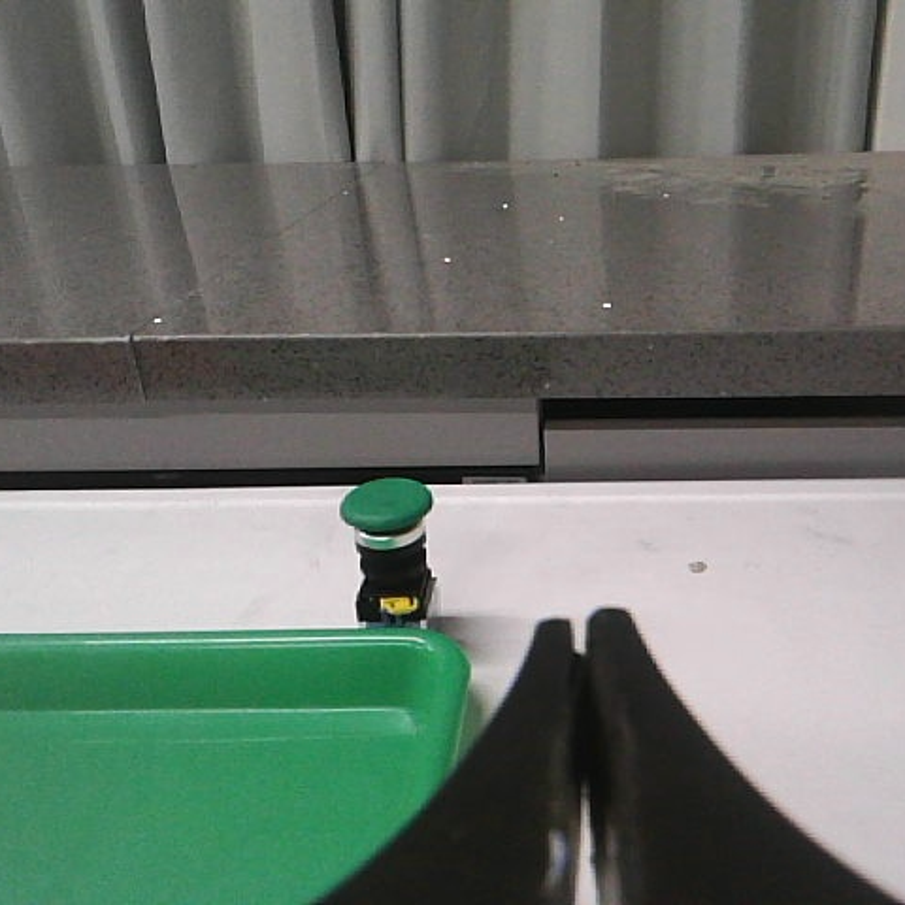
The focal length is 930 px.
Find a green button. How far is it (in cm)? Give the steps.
Position in the image: (389, 504)
Edge pixels: (340, 514), (433, 498)
Size in the image = sqrt((433 - 340)^2 + (514 - 498)^2) = 94 px
True size: about 3.8 cm
Depth = focal length * true size / size in the image = 930 * 3.8 / 94 = 37.6 cm
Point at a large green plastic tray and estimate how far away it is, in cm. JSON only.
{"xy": [200, 764], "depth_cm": 36.2}
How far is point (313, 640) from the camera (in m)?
0.389
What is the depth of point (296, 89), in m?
1.086
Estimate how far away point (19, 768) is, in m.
0.362
